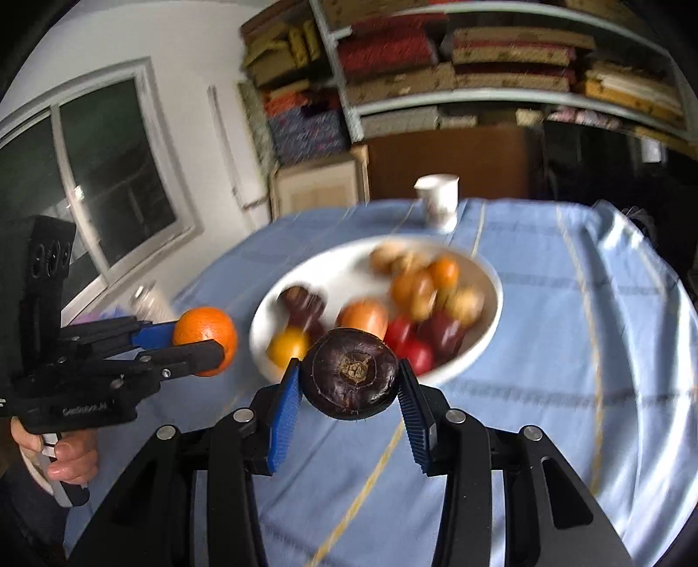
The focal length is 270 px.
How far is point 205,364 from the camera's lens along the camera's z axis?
0.450 ft

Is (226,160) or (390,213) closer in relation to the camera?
(390,213)

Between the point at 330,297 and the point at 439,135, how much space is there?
109.2 cm

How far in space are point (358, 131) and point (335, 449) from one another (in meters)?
1.427

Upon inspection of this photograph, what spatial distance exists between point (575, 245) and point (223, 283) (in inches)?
24.33

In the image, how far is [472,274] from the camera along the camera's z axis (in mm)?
271

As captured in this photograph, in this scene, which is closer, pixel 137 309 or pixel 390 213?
pixel 137 309

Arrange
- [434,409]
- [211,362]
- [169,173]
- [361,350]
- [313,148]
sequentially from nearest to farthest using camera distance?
[434,409] < [361,350] < [211,362] < [169,173] < [313,148]

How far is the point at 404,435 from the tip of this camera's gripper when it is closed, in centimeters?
8.8

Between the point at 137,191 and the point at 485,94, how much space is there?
1.756 meters

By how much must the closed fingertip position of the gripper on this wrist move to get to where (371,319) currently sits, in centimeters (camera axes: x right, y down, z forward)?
(1.4, -2.1, 6.2)

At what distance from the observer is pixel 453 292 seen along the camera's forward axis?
0.737 ft

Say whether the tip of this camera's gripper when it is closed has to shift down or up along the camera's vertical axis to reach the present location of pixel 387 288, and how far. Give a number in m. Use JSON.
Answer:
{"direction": "up", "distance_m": 0.047}

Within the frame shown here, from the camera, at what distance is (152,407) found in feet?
0.802

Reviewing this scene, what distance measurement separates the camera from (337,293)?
0.343 metres

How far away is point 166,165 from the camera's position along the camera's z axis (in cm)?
105.8

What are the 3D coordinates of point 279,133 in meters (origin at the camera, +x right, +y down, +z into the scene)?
(-0.457, -1.054, 1.455)

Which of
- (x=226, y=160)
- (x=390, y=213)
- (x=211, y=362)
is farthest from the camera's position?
(x=226, y=160)

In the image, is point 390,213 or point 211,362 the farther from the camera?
point 390,213

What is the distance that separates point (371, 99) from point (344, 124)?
0.836ft

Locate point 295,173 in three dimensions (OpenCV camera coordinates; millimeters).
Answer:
(-325, -730, 1440)

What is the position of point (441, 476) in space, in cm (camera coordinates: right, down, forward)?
(6.0, 11.9, 14.2)

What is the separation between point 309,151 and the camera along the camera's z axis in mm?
1453

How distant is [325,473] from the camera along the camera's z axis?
16.3 cm

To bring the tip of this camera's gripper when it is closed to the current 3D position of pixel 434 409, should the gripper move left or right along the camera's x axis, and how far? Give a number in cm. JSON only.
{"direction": "right", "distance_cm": 2.7}

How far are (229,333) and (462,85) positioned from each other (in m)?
1.286

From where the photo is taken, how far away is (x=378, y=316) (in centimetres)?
19.5
